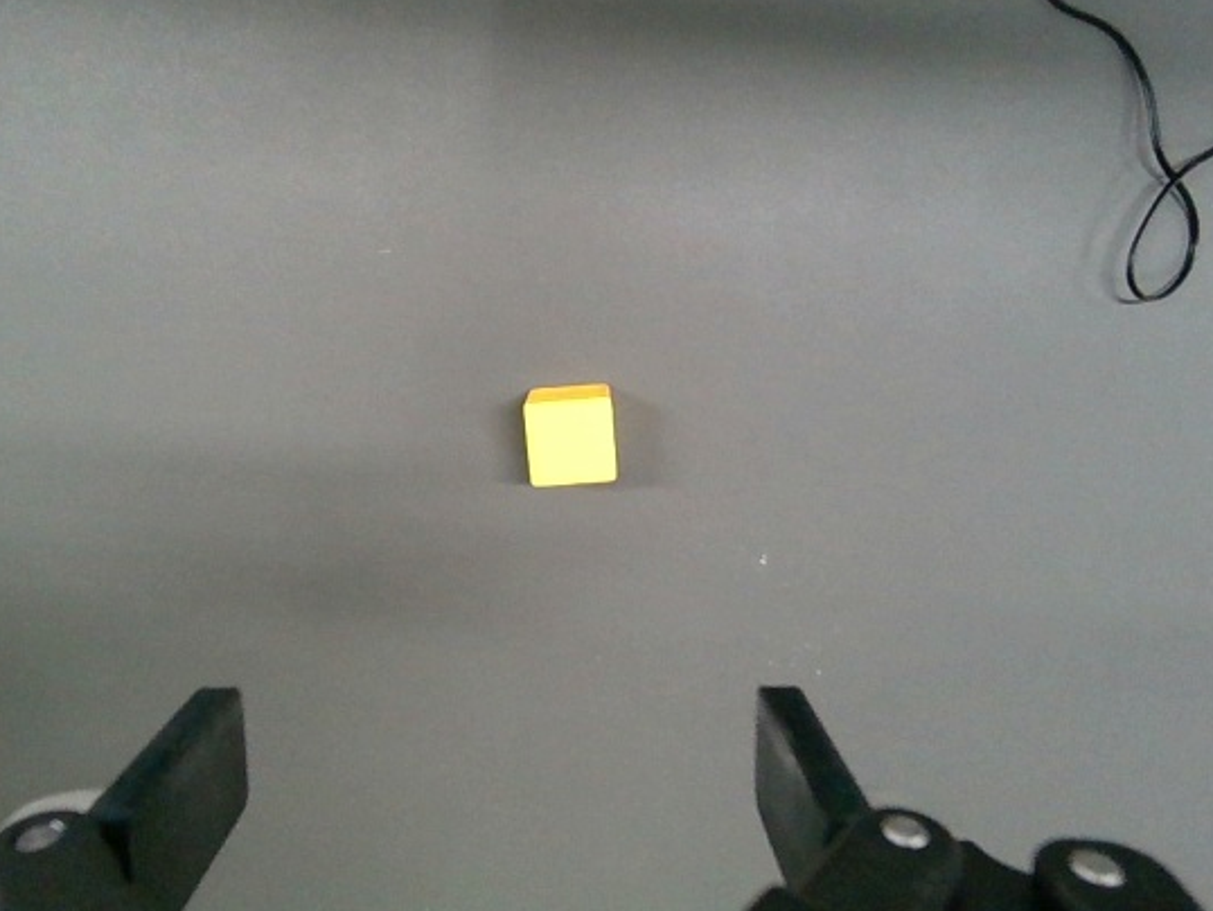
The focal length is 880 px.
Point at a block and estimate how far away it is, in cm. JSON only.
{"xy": [567, 418], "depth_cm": 49.5}
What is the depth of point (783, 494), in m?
0.552
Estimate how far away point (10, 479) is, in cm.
57.2
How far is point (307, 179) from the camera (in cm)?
53.0
